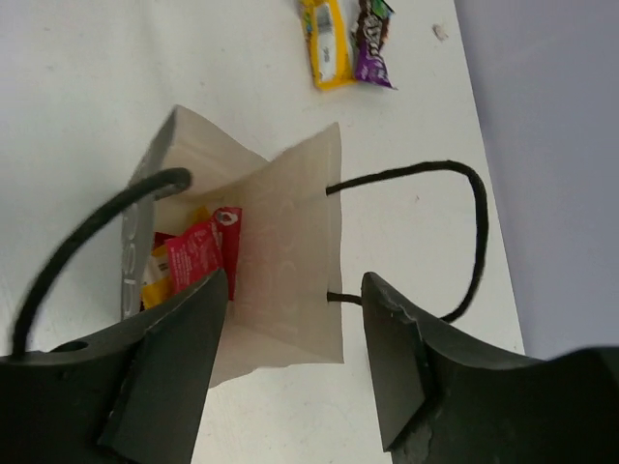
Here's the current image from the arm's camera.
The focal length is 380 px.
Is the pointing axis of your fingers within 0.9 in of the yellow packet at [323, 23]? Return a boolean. false
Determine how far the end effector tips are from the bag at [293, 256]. 3 in
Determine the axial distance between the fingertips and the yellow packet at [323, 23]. 15 in
